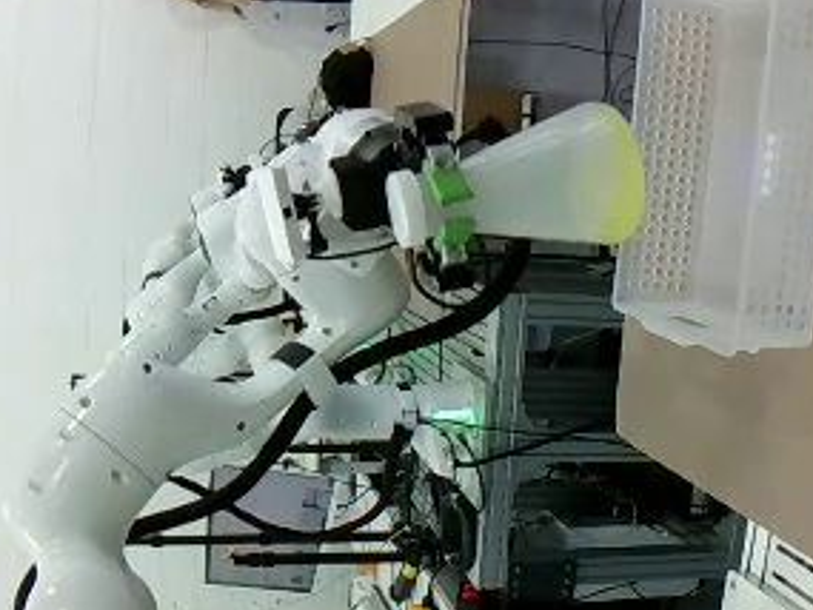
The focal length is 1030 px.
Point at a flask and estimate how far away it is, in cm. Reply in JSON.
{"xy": [546, 183], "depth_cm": 68.9}
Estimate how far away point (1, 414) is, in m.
4.628
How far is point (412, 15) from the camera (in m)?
1.918
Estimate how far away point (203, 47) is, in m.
4.553
